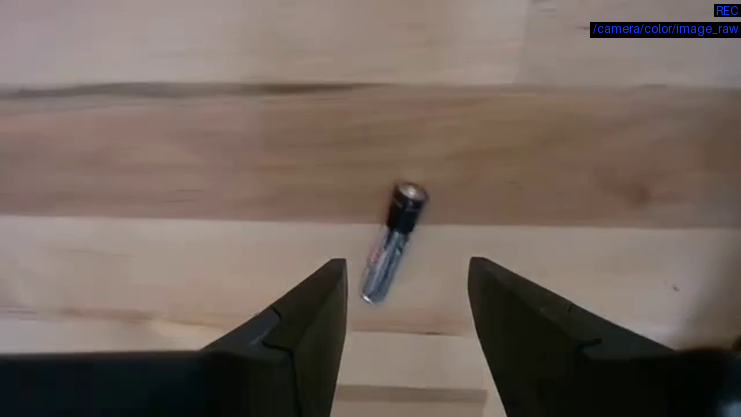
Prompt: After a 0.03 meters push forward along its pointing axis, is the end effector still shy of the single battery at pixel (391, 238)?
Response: no

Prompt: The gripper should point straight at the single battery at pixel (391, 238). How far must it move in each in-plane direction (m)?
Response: 0.006 to the left; 0.003 up

